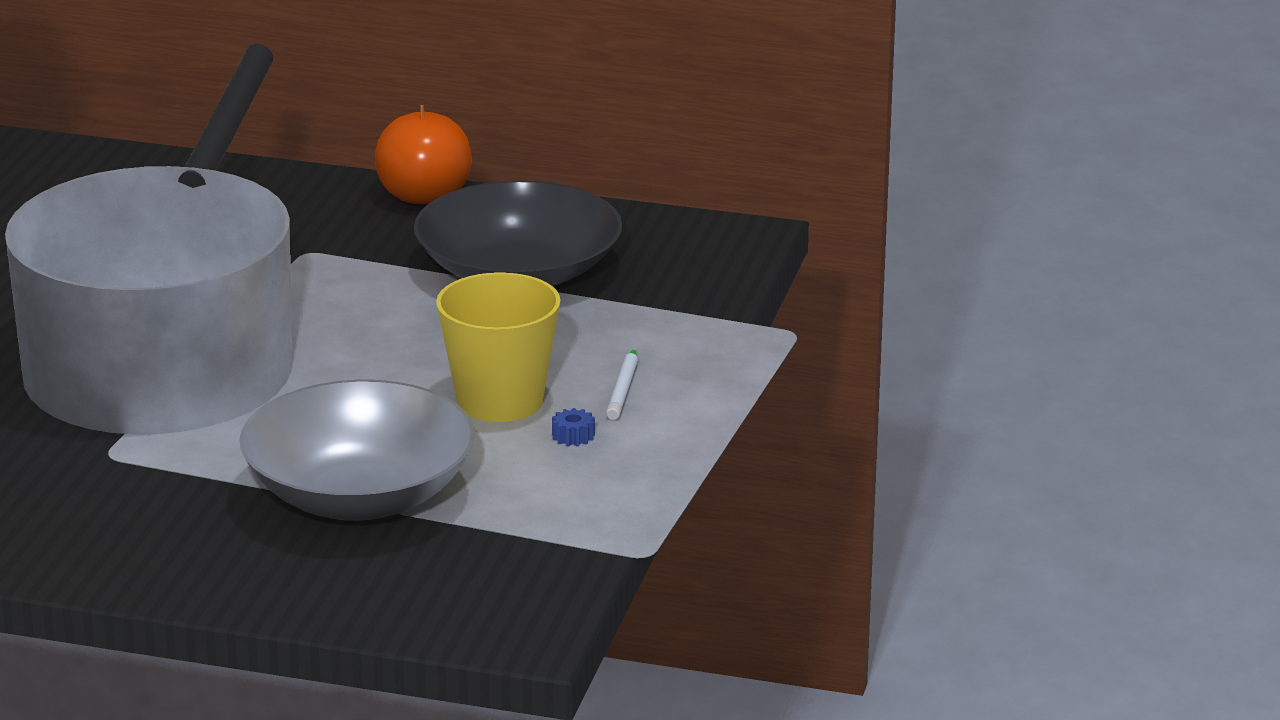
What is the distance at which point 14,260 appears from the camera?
2403 mm

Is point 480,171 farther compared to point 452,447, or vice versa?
point 480,171

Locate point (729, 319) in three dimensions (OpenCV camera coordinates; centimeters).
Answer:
(6.7, -3.0, 257.2)

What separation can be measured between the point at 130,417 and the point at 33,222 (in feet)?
0.589

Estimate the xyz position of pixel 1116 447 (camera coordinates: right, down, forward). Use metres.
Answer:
(0.506, 0.093, 3.660)

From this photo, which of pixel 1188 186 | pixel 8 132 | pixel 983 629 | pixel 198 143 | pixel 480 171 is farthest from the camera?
pixel 1188 186

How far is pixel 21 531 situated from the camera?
7.541 feet

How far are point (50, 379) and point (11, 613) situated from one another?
241 millimetres

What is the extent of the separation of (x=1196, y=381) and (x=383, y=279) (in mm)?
1419

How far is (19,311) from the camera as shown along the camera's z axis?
7.955 feet

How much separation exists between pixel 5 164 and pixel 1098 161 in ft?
6.050

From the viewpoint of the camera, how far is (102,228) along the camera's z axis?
99.93 inches

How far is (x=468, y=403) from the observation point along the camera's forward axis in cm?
243.1

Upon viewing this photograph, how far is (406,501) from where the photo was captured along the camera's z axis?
2276 mm

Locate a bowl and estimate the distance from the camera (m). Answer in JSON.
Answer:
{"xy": [357, 447], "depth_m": 2.382}

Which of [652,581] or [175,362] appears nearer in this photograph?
[175,362]

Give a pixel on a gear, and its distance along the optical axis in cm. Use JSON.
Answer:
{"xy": [573, 427], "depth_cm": 239.7}

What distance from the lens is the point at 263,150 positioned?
3.138 meters

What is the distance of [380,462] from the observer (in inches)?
93.37
